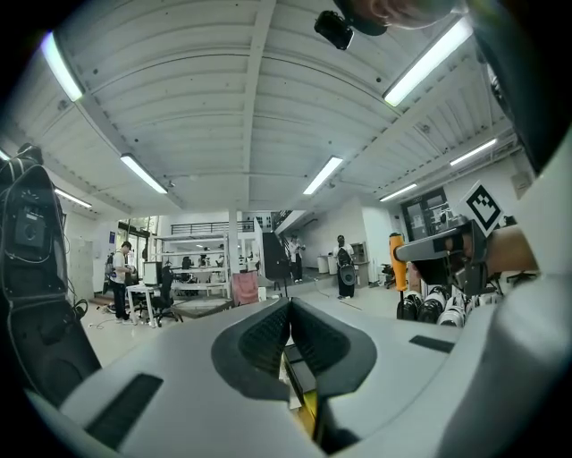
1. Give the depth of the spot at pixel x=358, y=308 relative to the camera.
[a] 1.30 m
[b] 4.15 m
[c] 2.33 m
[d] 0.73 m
[c]
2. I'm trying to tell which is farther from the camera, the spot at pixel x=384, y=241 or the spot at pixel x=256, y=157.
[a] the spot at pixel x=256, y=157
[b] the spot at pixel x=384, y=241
[b]
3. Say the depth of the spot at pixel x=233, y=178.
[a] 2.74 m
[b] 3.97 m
[a]
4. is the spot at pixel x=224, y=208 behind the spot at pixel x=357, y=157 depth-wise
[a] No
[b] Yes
[b]
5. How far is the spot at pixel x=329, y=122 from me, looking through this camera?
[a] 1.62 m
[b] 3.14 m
[a]
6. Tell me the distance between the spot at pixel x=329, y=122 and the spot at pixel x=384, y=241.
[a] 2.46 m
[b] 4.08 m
[b]
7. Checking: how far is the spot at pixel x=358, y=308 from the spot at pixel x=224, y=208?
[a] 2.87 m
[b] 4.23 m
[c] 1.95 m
[b]
